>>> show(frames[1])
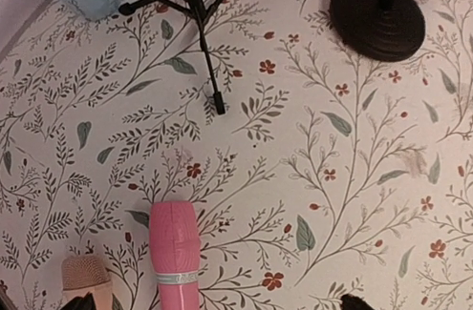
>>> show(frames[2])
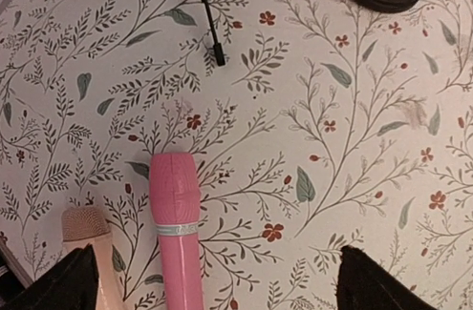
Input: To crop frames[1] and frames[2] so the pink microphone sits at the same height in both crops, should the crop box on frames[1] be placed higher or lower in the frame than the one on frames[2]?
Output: lower
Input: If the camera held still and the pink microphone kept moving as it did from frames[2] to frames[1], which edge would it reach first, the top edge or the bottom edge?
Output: the bottom edge
